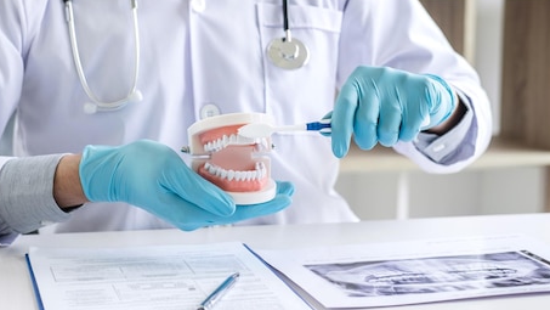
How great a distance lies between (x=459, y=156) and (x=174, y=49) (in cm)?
48

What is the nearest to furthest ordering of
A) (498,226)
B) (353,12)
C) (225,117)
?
1. (225,117)
2. (498,226)
3. (353,12)

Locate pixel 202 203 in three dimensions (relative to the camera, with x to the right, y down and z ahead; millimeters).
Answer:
(-82, 55, 1094)

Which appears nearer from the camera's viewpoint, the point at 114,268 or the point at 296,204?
the point at 114,268

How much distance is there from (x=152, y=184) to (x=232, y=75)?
40 centimetres

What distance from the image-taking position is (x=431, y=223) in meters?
1.36

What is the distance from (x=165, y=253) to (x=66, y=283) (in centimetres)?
17

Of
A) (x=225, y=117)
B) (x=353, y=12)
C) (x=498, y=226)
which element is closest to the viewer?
(x=225, y=117)

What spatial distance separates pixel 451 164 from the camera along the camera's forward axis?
156cm

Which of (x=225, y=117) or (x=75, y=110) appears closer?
(x=225, y=117)

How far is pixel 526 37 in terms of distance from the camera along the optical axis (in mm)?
2610

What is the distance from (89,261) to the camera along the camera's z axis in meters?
1.10

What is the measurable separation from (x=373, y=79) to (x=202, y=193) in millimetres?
275

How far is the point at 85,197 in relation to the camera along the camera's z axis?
3.94ft

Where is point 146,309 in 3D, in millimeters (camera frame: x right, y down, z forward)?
(-122, 147, 920)

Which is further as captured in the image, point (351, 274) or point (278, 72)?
point (278, 72)

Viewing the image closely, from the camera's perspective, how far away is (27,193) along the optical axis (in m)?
1.20

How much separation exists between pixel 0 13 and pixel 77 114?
0.60ft

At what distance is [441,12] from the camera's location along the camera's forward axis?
2.55m

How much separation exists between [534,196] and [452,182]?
0.79 feet

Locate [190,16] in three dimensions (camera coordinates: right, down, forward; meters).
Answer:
(-0.13, -0.21, 1.45)

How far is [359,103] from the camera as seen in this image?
3.88 ft

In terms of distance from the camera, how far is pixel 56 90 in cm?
143
